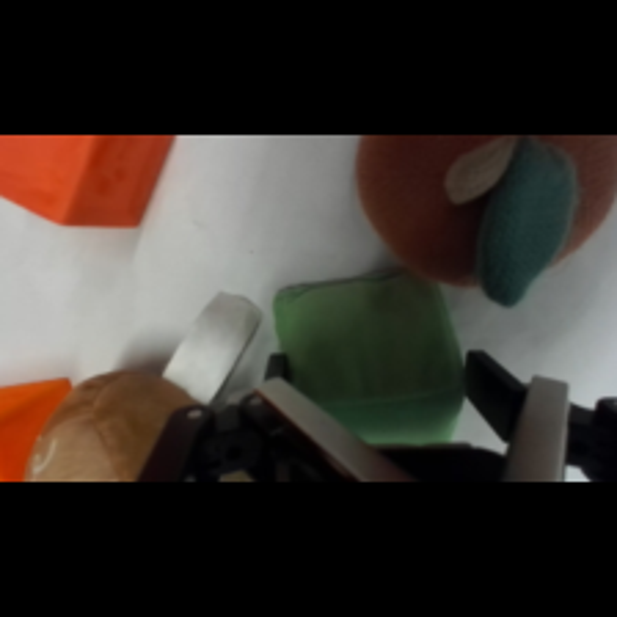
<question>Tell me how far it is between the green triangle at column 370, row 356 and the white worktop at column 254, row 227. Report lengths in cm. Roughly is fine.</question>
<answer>8 cm</answer>
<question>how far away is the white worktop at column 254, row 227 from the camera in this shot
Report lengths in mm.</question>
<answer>165 mm</answer>
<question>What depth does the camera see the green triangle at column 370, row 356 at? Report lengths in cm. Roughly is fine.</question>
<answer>14 cm</answer>
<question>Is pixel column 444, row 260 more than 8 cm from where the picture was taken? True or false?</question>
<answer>True</answer>
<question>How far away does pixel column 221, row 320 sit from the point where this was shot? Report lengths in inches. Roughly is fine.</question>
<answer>6 in</answer>
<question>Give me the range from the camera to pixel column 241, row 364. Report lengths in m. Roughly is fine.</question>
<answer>0.18 m</answer>
